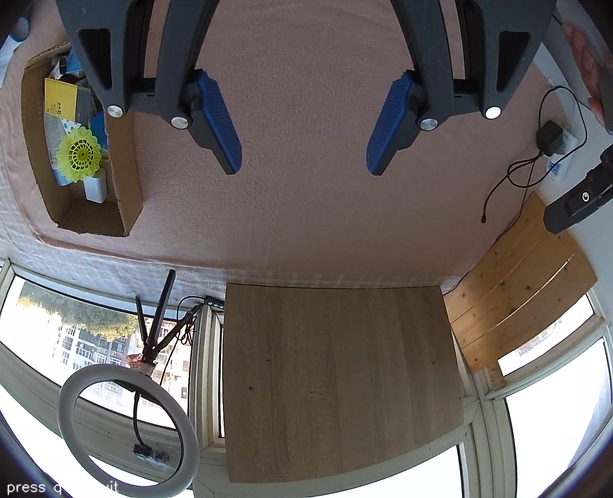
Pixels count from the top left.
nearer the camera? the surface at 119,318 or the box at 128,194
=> The box at 128,194
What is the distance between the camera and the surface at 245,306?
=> ~42.9 cm
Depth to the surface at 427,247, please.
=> ~43.8 cm
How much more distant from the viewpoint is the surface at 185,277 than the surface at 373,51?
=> ~23.4 cm
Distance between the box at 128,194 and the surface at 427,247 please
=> ~52.2 cm
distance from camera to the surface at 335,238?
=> ~38.7 cm
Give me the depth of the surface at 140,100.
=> ~6.0 cm
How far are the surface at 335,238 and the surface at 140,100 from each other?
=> ~34.9 cm
